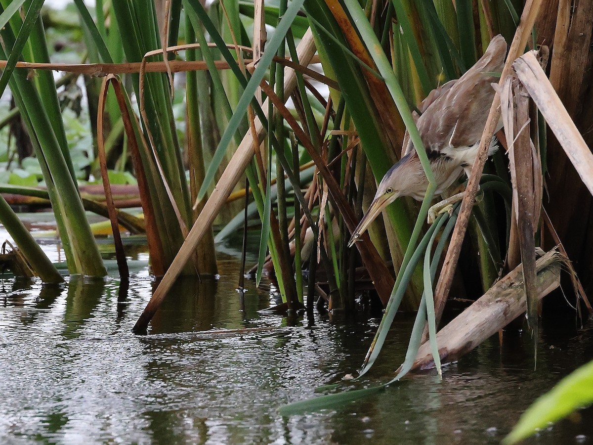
Estimate the yellow bittern's real width, not how big it looks in the image. Answer in feet.
Answer:
0.3 feet
What depth would a depth sensor at the camera report for the pale dried stalk @ (219, 193), in feet?
Answer:
5.0 feet
Tell me the distance from the viewpoint to the wet log. Answer in feet.
Answer:
4.3 feet
